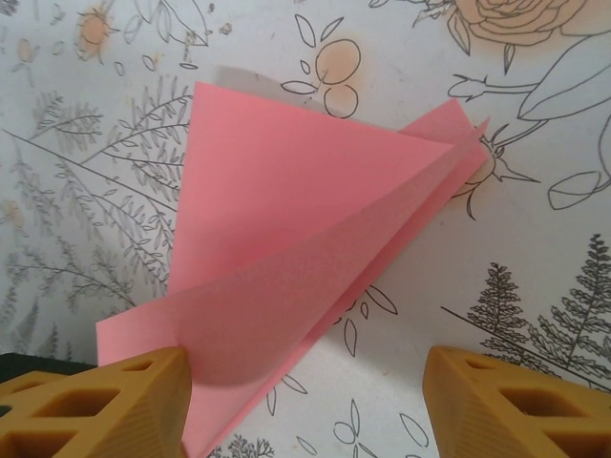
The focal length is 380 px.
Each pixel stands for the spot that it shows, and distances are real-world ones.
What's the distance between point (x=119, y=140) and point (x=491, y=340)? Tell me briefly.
About 5.4 in, straight-line.

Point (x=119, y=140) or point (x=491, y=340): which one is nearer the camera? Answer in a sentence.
Point (x=491, y=340) is closest.

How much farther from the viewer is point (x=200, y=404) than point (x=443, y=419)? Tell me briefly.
Roughly 1.1 in farther from the camera.

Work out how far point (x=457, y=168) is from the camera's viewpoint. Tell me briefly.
3.4 in, roughly.

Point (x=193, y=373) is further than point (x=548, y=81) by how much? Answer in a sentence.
Depth difference is 0.9 in.

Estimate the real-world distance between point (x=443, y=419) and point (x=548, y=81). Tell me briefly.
About 3.0 in, straight-line.

